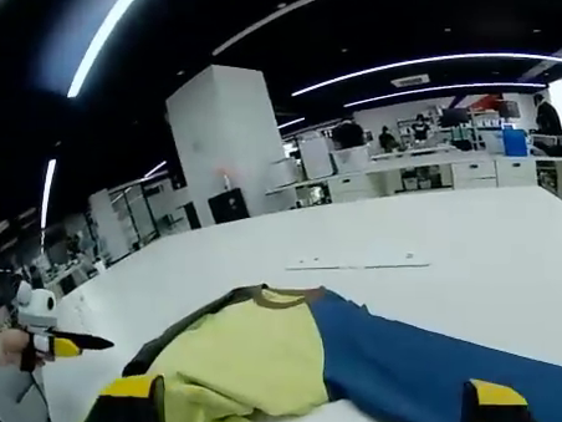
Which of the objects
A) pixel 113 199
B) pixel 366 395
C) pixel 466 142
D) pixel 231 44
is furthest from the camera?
pixel 113 199

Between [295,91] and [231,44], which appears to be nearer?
[231,44]

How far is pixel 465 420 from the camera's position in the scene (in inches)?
2.17

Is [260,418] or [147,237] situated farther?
[147,237]

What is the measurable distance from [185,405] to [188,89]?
337.9cm

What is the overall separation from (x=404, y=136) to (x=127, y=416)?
5.38 metres

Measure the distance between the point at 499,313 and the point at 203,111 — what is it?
3.13 metres

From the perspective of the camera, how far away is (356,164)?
226.5 cm

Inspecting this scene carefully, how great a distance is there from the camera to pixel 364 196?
2.22 m

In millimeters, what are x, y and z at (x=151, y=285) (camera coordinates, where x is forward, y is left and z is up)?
(743, 422, -219)

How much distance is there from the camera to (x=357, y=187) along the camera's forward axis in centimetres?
223.7

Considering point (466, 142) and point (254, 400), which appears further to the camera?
point (466, 142)

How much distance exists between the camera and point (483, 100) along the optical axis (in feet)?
13.45

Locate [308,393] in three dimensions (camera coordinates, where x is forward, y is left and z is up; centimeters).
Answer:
(20.4, -2.3, -17.2)

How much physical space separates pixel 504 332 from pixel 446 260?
0.655 feet

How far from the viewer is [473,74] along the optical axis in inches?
153.93

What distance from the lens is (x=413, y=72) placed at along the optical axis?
4.26 m

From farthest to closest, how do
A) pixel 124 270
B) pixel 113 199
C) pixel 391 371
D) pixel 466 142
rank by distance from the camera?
pixel 113 199, pixel 466 142, pixel 124 270, pixel 391 371

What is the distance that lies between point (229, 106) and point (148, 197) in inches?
147.72

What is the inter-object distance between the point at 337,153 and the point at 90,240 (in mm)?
5269

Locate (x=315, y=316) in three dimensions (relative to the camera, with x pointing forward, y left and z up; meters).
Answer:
(0.337, -0.046, -0.144)

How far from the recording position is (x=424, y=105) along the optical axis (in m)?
4.82

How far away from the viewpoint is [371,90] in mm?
5052
